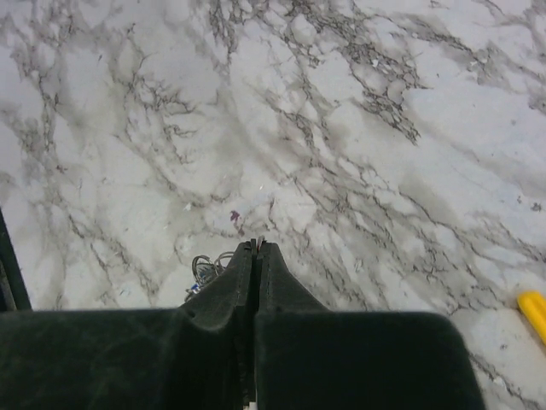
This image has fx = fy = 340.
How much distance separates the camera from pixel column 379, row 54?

31.9 centimetres.

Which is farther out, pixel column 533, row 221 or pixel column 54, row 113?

Pixel column 54, row 113.

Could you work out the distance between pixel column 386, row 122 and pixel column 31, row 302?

37.1 centimetres.

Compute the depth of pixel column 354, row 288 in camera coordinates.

26.6 centimetres.

